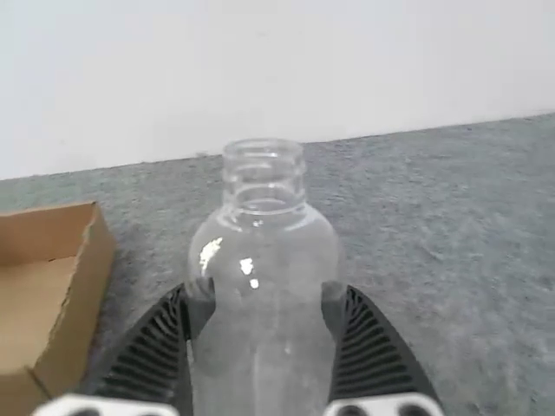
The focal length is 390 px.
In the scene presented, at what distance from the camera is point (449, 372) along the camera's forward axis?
23.2 cm

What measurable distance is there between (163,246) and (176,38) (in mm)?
241

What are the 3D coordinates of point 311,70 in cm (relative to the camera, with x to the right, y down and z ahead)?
(3.1, -16.7, 47.2)

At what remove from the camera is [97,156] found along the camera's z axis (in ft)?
1.688

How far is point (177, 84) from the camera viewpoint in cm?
46.7

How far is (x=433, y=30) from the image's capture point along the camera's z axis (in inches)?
17.94

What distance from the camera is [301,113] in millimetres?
504

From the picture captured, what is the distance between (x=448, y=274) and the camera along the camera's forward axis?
0.287m

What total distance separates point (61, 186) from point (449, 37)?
1.629 ft

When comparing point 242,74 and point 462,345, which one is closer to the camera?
point 462,345

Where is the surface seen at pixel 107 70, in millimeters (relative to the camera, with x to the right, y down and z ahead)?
(-205, -159, 451)

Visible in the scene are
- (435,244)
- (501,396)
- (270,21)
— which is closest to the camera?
(501,396)

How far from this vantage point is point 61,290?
1.047ft

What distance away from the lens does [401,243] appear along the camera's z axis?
1.032 feet

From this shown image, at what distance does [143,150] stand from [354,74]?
287mm

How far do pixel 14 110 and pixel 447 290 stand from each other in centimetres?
51.0

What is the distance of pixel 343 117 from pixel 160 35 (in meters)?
0.239

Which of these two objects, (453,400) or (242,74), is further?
(242,74)

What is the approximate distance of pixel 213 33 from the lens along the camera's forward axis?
0.436 meters

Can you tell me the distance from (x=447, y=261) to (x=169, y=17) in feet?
1.217

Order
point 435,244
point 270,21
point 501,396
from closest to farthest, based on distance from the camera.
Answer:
point 501,396 < point 435,244 < point 270,21

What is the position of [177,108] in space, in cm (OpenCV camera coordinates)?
(-13.4, -12.4, 48.5)

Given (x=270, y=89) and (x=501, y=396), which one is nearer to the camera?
(x=501, y=396)
